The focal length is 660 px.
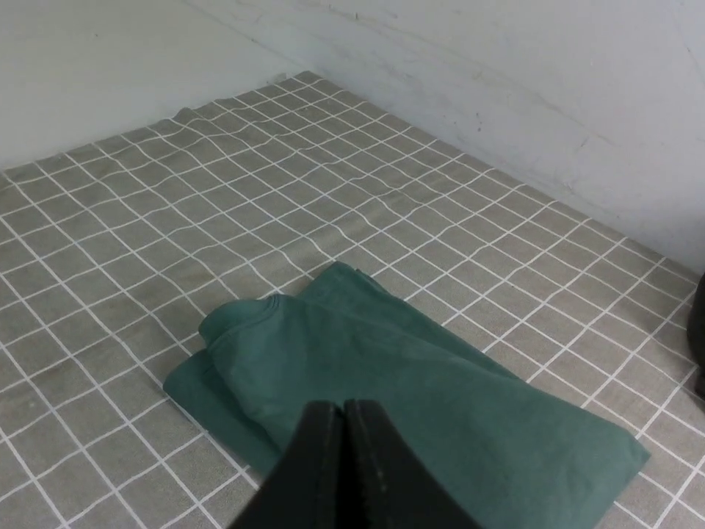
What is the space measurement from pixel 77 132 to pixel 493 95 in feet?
1.80

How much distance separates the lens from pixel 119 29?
1162 millimetres

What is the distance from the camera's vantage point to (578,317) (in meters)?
0.68

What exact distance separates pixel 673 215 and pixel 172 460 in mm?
593

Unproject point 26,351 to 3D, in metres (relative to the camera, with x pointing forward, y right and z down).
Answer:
(0.576, -0.287, 0.077)

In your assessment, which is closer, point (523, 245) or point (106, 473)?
point (106, 473)

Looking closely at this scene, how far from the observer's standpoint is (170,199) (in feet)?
2.55

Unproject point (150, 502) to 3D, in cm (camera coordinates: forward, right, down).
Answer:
(47.7, -14.7, 17.3)

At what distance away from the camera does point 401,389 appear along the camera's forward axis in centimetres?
52.7

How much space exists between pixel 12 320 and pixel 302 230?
311 mm

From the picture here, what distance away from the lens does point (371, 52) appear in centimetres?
100.4

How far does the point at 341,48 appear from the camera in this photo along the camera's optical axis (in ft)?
3.43

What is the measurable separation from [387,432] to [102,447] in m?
0.47

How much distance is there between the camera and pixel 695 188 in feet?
2.41

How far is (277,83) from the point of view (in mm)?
1045

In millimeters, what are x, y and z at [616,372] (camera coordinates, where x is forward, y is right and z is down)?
(626, 243, 100)

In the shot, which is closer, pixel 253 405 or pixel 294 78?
pixel 253 405

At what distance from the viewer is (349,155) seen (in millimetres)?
894

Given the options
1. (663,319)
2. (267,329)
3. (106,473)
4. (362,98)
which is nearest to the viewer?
(106,473)

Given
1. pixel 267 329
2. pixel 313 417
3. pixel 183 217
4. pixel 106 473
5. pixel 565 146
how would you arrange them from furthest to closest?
pixel 565 146 > pixel 183 217 > pixel 267 329 > pixel 106 473 > pixel 313 417

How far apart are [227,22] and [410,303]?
2.600 feet

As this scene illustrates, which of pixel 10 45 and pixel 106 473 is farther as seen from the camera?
pixel 10 45

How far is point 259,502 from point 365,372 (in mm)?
466
